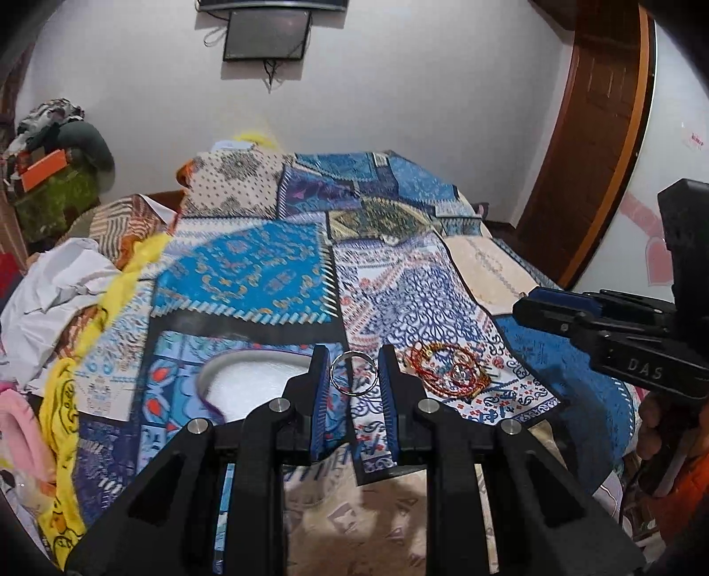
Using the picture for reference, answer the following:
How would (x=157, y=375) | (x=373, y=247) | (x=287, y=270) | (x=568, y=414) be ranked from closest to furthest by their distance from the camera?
1. (x=568, y=414)
2. (x=157, y=375)
3. (x=287, y=270)
4. (x=373, y=247)

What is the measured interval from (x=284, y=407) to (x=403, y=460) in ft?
0.13

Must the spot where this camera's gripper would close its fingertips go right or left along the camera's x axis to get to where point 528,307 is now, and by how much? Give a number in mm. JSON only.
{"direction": "right", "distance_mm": 109}

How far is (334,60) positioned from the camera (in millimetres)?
1037

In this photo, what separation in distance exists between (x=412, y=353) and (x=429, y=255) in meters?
0.16

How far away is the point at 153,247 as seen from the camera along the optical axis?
43.4 cm

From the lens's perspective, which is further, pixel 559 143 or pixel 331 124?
pixel 559 143

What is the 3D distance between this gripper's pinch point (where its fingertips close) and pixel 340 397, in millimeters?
106

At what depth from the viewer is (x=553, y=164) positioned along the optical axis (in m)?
1.53

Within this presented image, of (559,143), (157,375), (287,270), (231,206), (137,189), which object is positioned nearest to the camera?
(157,375)

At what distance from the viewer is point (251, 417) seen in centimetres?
7.1

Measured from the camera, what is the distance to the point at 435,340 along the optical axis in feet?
0.78

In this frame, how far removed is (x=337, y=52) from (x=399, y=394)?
1.54 m

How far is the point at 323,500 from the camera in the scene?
134mm

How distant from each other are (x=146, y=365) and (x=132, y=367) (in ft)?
0.12

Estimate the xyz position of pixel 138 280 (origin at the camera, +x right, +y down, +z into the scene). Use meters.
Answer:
(-0.348, -0.009, 0.334)

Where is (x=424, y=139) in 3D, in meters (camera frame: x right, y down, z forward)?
(0.423, -0.900, 1.465)

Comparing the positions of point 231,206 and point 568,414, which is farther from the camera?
point 231,206

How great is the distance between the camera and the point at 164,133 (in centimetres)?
101.5

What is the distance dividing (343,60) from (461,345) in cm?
147.1

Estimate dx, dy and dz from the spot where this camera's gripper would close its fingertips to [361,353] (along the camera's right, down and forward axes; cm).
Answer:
(0.5, 2.5, 10.5)

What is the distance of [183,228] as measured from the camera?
1.597ft

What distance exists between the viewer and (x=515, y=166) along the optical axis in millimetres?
1733

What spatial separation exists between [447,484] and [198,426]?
70mm

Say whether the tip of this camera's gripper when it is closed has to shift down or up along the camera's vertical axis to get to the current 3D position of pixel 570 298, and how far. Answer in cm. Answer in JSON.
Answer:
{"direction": "up", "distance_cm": 2.6}

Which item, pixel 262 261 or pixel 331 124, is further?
pixel 331 124

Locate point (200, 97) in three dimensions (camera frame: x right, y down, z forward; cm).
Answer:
(-79.0, -96.1, 96.9)
